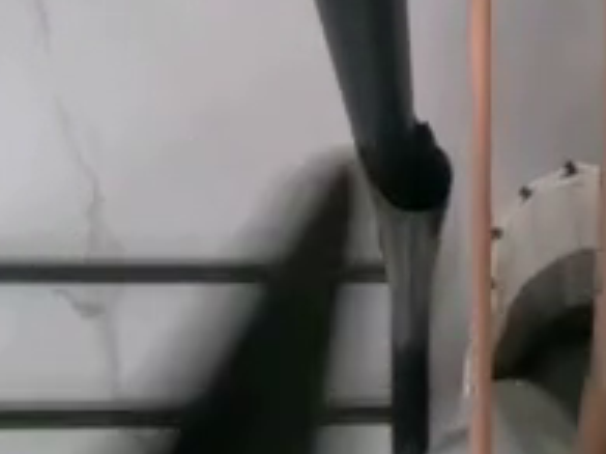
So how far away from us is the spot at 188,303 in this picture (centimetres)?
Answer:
Depth: 108.4 centimetres.
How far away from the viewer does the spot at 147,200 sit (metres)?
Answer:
Roughly 1.110 metres from the viewpoint.
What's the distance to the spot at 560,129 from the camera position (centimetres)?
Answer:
It's about 107.9 centimetres away.
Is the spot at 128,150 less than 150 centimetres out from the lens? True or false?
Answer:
True.
